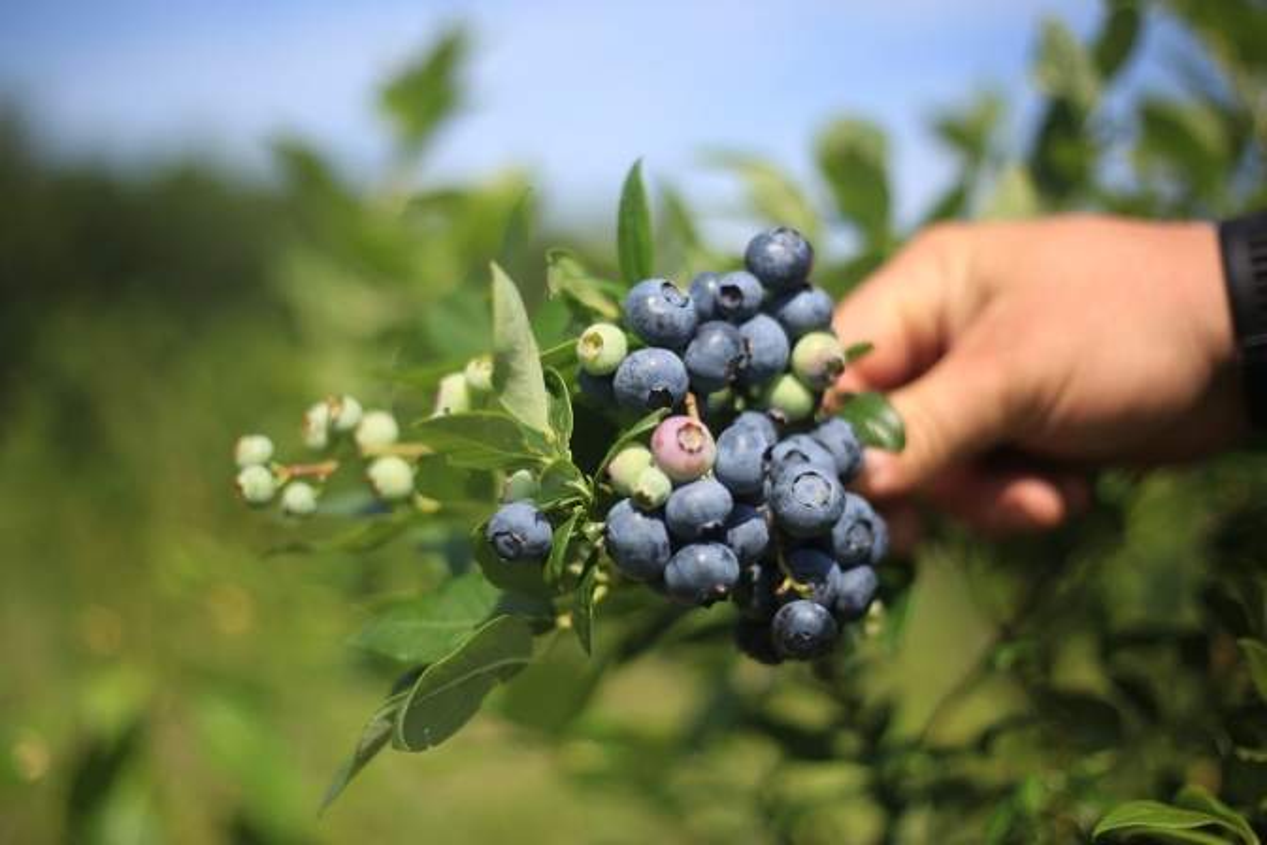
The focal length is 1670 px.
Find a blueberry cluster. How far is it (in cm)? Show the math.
Position in the image: (740, 474)
Edges: (702, 274), (770, 659)
Apparent size = √((770 − 702)² + (659 − 274)²) = 391 px
Real size ≈ 8.1 cm
Distance = focal length × real size ÷ apparent size = 1670 × 8.1 ÷ 391 = 34.6 cm
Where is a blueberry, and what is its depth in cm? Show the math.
Position in the image: (638, 542)
Edges: (617, 502), (657, 579)
Apparent size = √((657 − 617)² + (579 − 502)²) = 87 px
Real size ≈ 1.7 cm
Distance = focal length × real size ÷ apparent size = 1670 × 1.7 ÷ 87 = 32.6 cm
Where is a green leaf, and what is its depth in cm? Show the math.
Position in the image: (517, 357)
Edges: (496, 265), (538, 430)
Apparent size = √((538 − 496)² + (430 − 265)²) = 170 px
Real size ≈ 3.4 cm
Distance = focal length × real size ÷ apparent size = 1670 × 3.4 ÷ 170 = 33.4 cm
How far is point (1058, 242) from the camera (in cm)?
48.3
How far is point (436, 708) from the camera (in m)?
0.332
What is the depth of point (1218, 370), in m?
0.492
